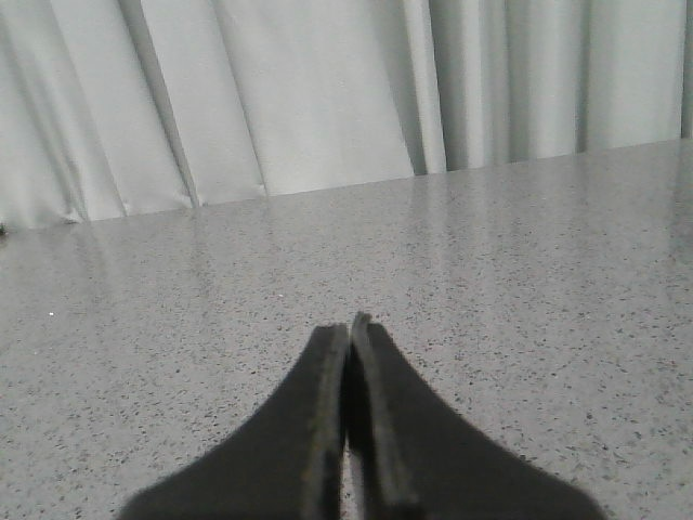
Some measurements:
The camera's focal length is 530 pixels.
Figure out the depth difference between the spot at [53, 113] and the closer spot at [491, 445]

56.3 centimeters

What distance separates the spot at [518, 348] from the camera?

29.2 centimeters

distance from camera to the spot at [147, 443]?

25.8 centimeters

Does the spot at [200, 30] sit beyond the 100 centimeters mark from the camera?

No

Which is at a greater distance from the camera, the spot at [34, 388] or the spot at [501, 439]?

The spot at [34, 388]

how far apart the spot at [34, 388] and the spot at [501, 439]

27.0 centimeters

